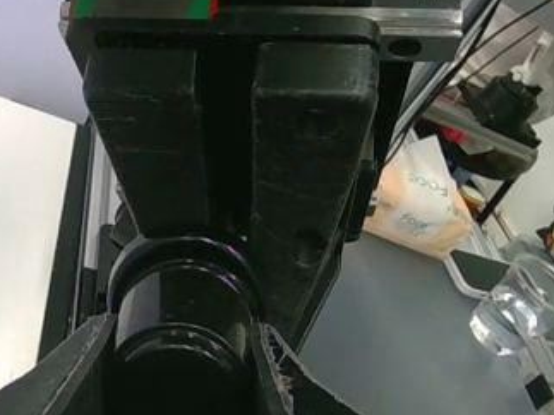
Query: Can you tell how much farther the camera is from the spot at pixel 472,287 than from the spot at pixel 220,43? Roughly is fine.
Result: 706mm
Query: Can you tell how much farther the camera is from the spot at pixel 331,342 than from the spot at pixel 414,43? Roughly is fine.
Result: 513mm
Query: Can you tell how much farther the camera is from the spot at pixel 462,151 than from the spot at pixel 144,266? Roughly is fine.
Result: 1342mm
